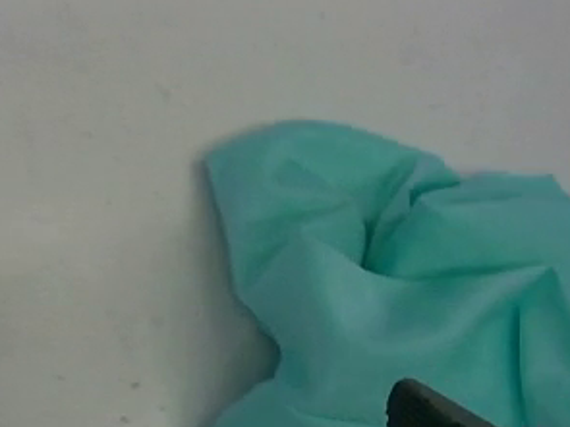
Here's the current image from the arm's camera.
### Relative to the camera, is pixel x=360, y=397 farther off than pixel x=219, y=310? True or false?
false

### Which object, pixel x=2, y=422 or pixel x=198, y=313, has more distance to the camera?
pixel x=198, y=313

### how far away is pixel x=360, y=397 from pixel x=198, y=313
Roughly 3.5 inches in a straight line.

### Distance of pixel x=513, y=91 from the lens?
18.3 inches or so.

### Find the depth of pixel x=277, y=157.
Looks like 13.4 inches.

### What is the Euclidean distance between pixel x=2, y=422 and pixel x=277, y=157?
That's roughly 6.4 inches.

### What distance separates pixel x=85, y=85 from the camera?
About 13.1 inches.

